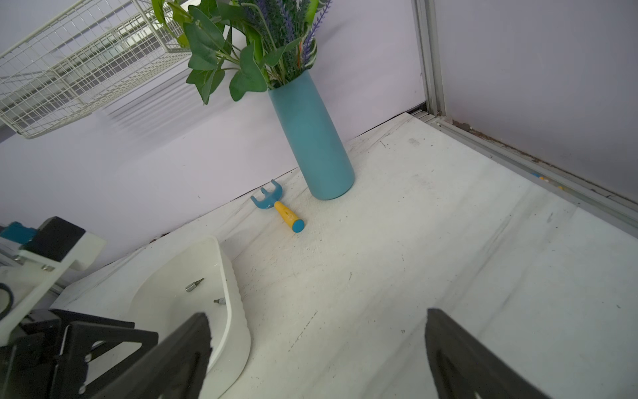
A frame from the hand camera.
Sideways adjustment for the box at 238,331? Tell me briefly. 0.094 meters to the left, roughly.
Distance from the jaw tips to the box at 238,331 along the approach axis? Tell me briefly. Roughly 0.109 meters ahead of the tips.
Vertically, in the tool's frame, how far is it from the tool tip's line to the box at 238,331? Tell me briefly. About 0.169 meters down.
